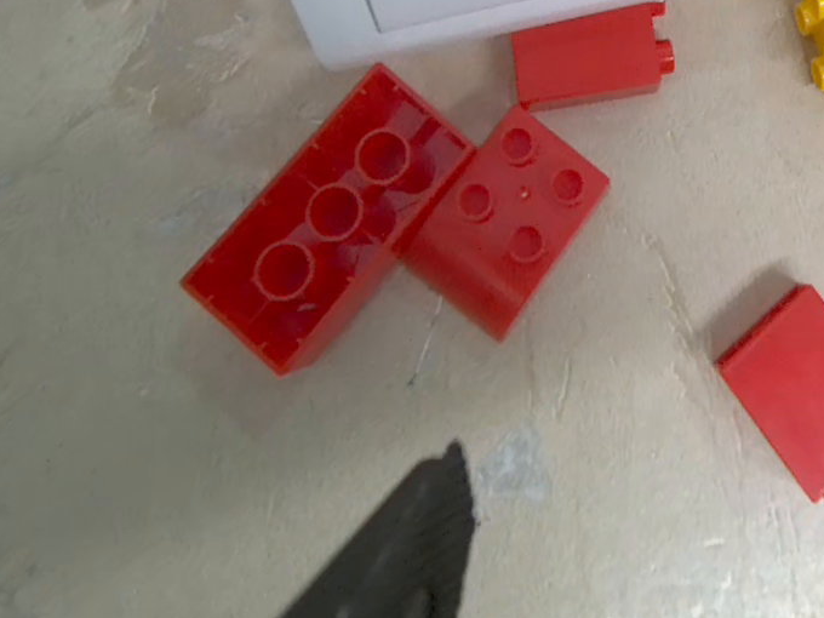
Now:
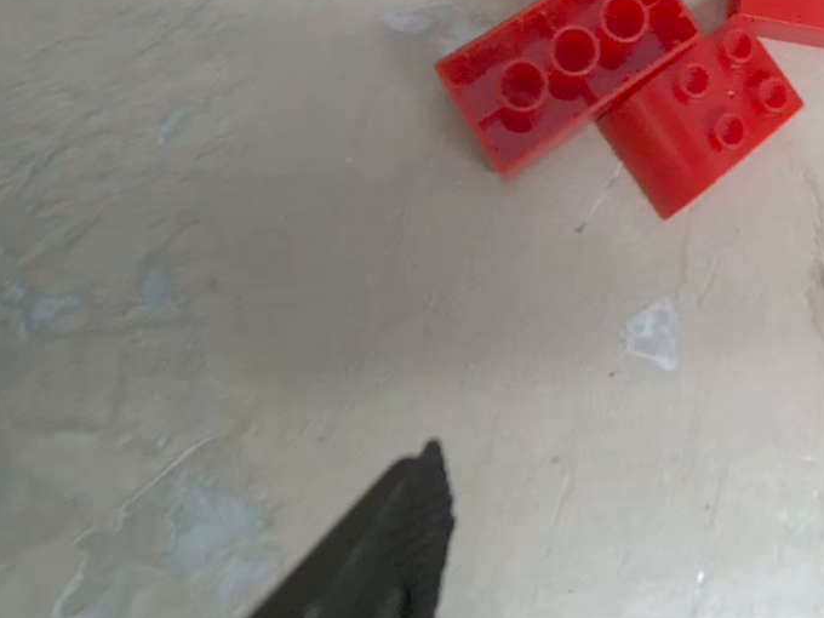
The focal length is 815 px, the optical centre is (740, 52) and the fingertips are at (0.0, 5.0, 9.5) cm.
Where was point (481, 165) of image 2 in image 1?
[265, 365]
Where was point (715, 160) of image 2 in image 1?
[523, 273]
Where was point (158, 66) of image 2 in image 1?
out of view
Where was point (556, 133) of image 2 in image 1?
[342, 299]
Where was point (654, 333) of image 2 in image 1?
[516, 466]
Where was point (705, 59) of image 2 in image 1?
[484, 171]
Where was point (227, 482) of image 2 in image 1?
out of view
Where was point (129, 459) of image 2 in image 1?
out of view
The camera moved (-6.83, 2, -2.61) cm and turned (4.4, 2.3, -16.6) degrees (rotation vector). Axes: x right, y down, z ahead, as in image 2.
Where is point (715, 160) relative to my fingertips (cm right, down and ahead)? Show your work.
Same point in image 1: (523, 273)
Lens distortion: small
Corrected for the turn = (523, 273) rotated by (-4.4, -2.3, 16.6) degrees = (418, 265)
Parallax in x = 418 - 715 = -297 px
Pixels from centre = 418 - 740 = -322 px
Depth = (focal length · move right - pixels from centre · move ahead) / parallax = (815 · (-6.83) - (-322) · (-2.61)) / (-297) = (-5566.45 - 840.42) / (-297) = -6406.87 / (-297) = 21.6 cm
Right of the camera ≈ -0.7 cm
Down from the camera ≈ 2.7 cm
From the fingertips = (right, down, depth) - fingertips = (-0.7, 2.7, 21.6) - (0.0, 5.0, 9.5) = (-0.7, -2.3, 12.1) cm
Between the fingers? no
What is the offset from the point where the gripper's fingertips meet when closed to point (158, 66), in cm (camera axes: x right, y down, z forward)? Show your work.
Same point in image 1: out of view, so can't triangulate
Depth ≈ 20.7 cm
Right of the camera = (x - centre x) · depth / focal length = (158 - 740) · 20.7 / 815 = -14.8 cm
Down from the camera = (y - centre y) · depth / focal length = (66 - 52) · 20.7 / 815 = 0.4 cm
From the fingertips = (right, down, depth) - fingertips = (-14.8, 0.4, 20.7) - (0.0, 5.0, 9.5) = (-14.8, -4.6, 11.2) cm
Between the fingers? no
